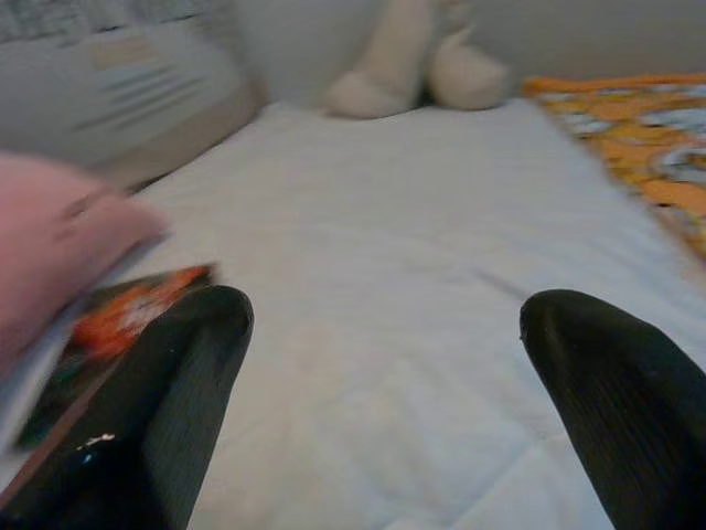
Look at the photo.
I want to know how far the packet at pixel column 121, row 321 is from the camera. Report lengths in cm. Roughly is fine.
~46 cm
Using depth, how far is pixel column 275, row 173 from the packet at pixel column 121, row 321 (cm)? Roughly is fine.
~46 cm
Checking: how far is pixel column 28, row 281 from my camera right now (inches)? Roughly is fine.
~17 in
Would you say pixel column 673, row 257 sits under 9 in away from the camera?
no
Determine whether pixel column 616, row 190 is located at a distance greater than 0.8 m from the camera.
no
